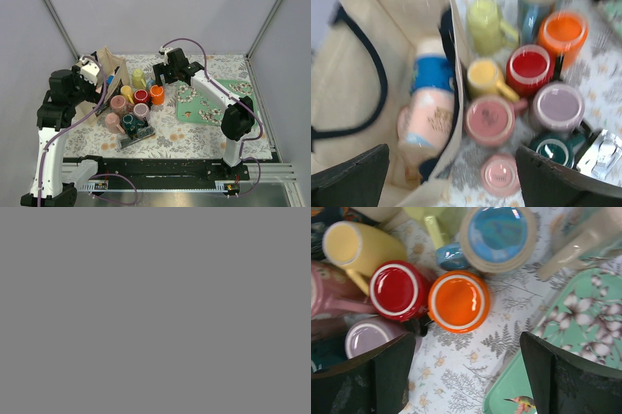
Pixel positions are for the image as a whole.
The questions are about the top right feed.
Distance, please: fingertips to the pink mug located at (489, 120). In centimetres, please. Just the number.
22.2
